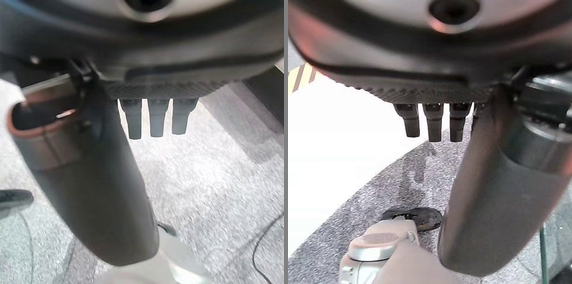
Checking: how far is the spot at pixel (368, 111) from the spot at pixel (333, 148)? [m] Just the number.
0.162
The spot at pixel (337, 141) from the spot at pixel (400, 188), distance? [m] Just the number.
0.245
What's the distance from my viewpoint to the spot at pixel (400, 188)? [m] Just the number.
0.570
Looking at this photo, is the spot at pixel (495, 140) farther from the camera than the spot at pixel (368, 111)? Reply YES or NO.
NO.
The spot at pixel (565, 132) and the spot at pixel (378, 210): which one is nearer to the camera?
spot at pixel (565, 132)
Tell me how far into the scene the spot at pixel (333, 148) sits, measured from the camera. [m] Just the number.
0.580
